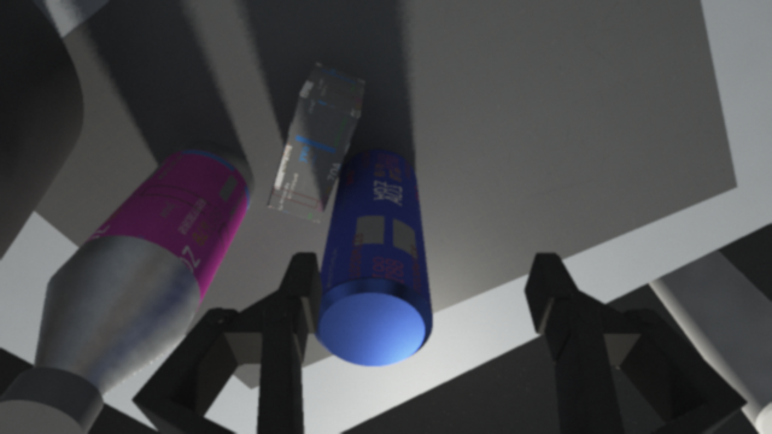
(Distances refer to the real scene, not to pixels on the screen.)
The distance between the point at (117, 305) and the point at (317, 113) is 12 cm.
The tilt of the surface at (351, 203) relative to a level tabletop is 90°.
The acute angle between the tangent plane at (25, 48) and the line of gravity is 13°.
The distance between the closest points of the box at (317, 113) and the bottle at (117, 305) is 3 cm.
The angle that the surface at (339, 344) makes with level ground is 0°.
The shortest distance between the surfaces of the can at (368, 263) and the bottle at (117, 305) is 6 cm.
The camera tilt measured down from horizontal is 57°.
